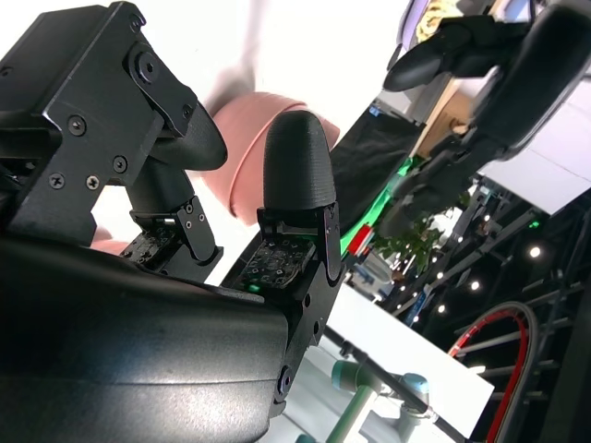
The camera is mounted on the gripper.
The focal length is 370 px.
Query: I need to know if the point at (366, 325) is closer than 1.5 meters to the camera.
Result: Nope
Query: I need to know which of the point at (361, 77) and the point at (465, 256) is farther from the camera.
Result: The point at (465, 256)
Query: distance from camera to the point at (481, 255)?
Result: 4.76 meters
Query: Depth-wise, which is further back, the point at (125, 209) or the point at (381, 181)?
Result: The point at (381, 181)
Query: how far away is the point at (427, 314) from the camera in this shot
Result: 5.05 meters
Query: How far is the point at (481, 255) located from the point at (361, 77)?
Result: 4.75 meters
